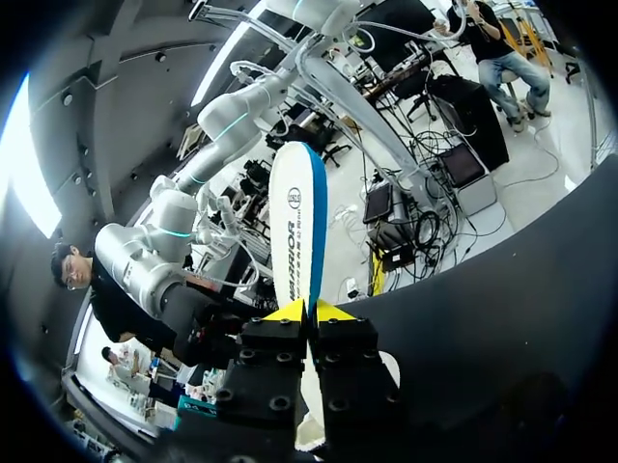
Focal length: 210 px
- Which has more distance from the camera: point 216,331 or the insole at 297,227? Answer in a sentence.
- Point 216,331 is more distant.
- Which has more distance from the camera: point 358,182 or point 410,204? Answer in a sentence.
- Point 358,182 is more distant.
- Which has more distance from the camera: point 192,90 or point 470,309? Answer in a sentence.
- Point 192,90 is more distant.
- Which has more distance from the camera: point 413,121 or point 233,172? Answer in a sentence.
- Point 233,172 is more distant.
